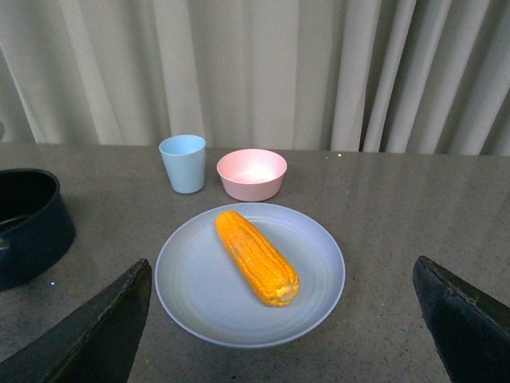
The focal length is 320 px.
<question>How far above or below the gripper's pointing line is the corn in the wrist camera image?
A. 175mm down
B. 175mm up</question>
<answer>A</answer>
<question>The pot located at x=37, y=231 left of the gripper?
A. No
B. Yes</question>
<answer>B</answer>
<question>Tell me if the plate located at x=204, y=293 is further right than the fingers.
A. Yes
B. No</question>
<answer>B</answer>
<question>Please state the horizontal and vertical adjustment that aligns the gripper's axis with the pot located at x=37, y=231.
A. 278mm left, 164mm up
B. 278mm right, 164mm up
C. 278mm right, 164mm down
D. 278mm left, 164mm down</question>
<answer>D</answer>
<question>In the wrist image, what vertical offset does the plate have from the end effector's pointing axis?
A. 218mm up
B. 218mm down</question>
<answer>B</answer>
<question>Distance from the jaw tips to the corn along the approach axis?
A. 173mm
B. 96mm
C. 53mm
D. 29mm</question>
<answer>A</answer>
